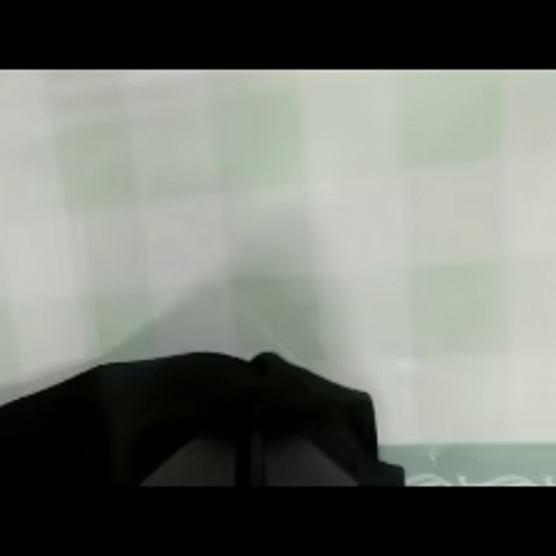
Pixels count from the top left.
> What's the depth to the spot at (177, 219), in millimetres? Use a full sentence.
The spot at (177, 219) has a depth from the camera of 273 millimetres.
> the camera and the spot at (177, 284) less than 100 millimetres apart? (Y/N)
N
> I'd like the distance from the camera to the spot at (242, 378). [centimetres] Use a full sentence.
From the lens, the spot at (242, 378) is about 27.8 centimetres away.
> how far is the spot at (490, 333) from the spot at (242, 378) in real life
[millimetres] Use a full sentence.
The straight-line distance between the spot at (242, 378) and the spot at (490, 333) is 115 millimetres.
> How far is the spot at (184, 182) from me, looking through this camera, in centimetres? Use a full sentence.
The camera sees the spot at (184, 182) at a depth of 26.9 centimetres.
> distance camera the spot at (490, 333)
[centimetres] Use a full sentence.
The distance from the camera to the spot at (490, 333) is 24.8 centimetres.
